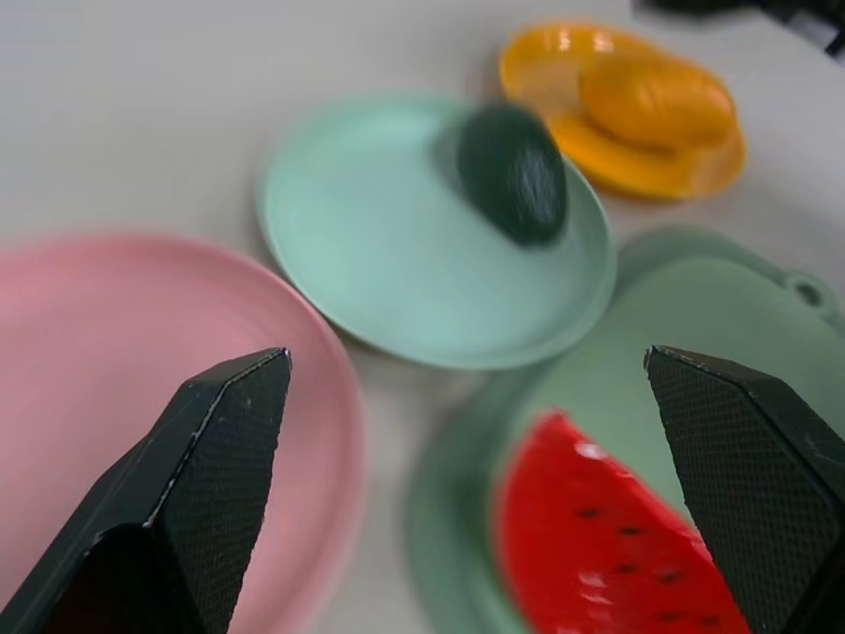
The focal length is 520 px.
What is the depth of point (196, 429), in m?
0.066
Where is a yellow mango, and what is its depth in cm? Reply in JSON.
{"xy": [662, 102], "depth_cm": 32.9}
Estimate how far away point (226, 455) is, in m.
0.073
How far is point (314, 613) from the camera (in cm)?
17.0
